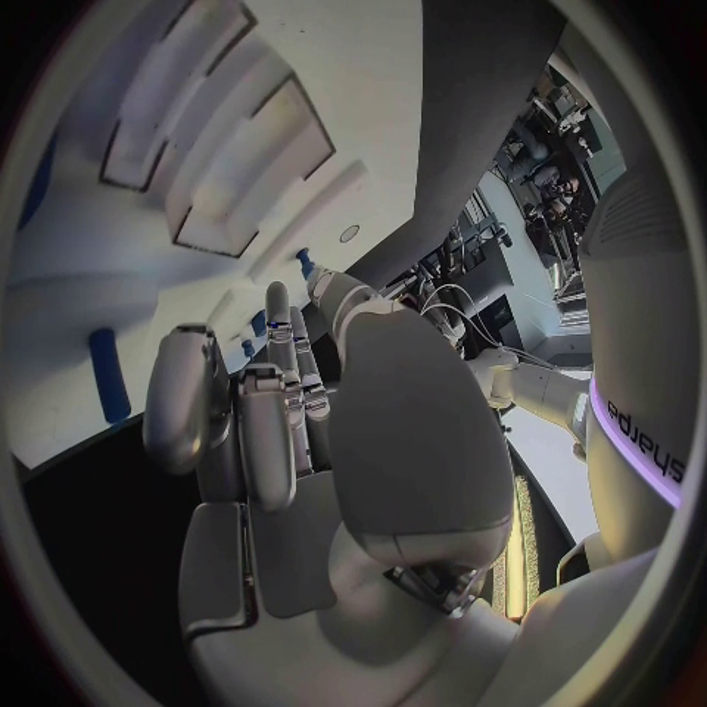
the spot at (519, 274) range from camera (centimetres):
212.9
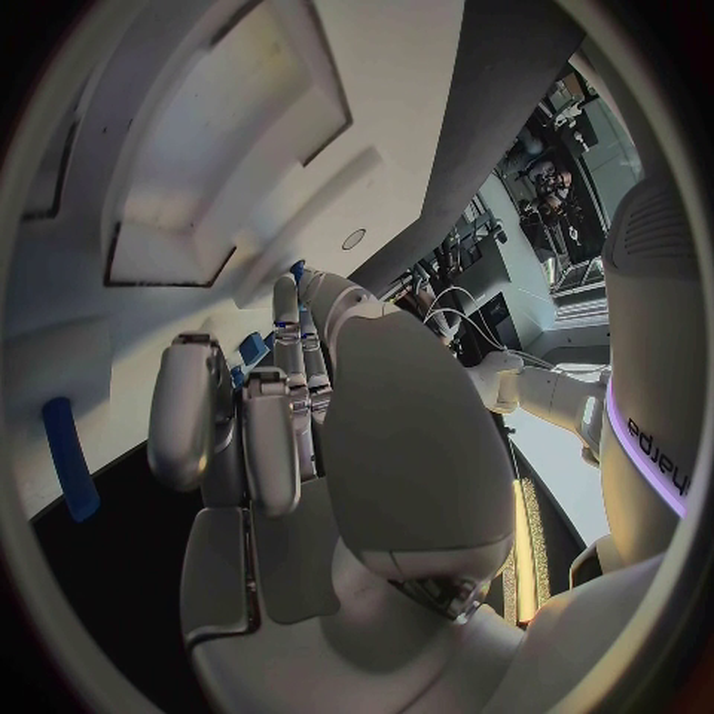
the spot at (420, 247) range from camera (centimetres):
42.6
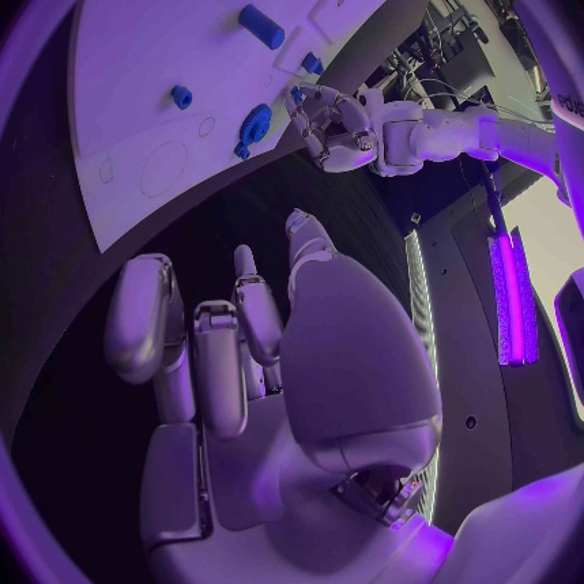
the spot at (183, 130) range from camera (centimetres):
14.2
